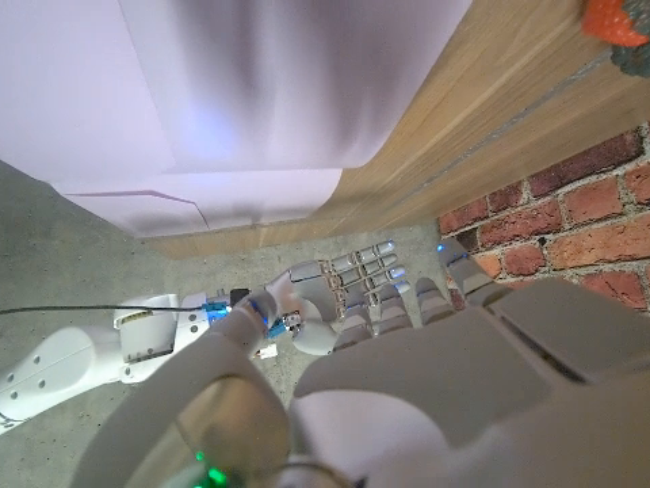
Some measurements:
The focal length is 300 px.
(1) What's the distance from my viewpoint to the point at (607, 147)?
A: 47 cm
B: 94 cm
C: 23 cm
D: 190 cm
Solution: A
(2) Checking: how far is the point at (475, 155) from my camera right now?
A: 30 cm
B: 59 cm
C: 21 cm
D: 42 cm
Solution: D
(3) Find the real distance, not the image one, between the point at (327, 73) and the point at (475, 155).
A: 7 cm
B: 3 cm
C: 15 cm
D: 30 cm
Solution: D
